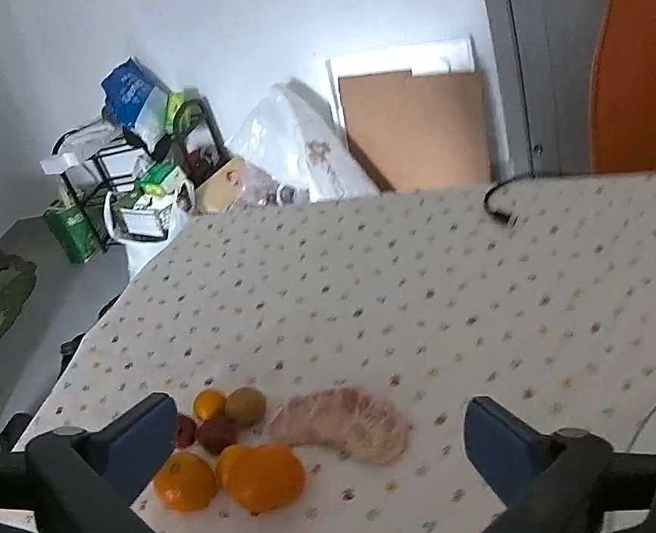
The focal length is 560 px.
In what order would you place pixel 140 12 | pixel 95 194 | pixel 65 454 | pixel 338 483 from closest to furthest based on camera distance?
pixel 65 454 → pixel 338 483 → pixel 140 12 → pixel 95 194

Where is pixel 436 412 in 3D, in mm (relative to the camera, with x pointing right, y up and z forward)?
(67, -90, 338)

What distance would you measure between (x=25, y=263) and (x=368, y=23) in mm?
1877

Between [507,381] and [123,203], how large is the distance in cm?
168.7

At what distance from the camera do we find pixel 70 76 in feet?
6.569

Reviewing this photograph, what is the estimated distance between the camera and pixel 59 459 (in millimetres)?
79

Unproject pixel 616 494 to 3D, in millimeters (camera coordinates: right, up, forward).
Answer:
(48, -38, 80)

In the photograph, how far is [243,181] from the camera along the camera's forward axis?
1.842 metres

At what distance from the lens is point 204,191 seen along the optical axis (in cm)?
183.2

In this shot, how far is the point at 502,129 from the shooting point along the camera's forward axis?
1.690 m

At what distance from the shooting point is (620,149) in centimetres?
57.7

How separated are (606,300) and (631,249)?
6.5cm

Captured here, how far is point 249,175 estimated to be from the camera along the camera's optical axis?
1822 mm

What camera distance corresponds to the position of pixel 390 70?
1651 mm

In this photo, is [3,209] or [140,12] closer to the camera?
[140,12]

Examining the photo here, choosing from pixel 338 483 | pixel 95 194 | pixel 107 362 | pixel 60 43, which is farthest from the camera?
pixel 95 194

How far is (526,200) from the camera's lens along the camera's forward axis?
48.7 centimetres

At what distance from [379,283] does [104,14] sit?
184.0 centimetres

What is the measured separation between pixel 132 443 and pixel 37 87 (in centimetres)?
241.7

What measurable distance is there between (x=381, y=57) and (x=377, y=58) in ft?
0.040

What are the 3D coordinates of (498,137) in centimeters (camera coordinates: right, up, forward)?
(54.2, 41.0, 171.1)

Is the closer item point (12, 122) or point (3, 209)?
point (12, 122)

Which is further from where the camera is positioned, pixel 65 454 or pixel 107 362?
pixel 107 362
